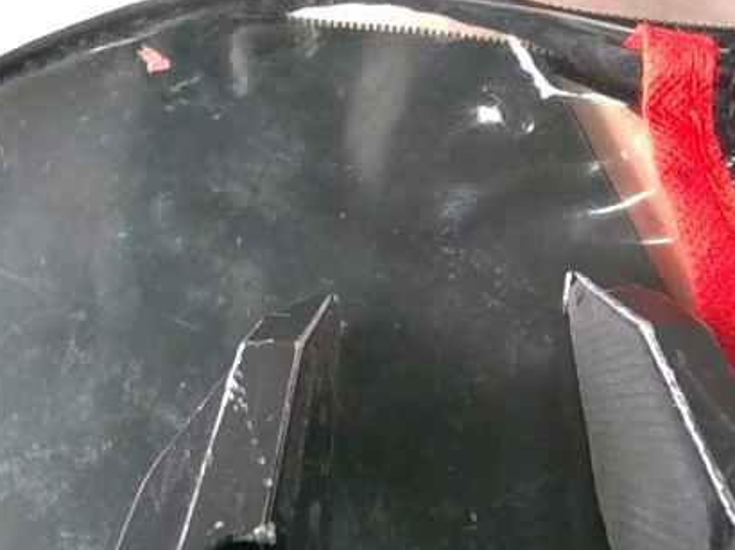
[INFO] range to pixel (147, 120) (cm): 13.3
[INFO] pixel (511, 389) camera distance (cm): 10.2
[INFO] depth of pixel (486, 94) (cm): 12.3
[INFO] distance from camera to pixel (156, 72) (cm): 13.5
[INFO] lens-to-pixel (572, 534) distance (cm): 9.1
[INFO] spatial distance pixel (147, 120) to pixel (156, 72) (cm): 1.0
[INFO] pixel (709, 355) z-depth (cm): 7.2
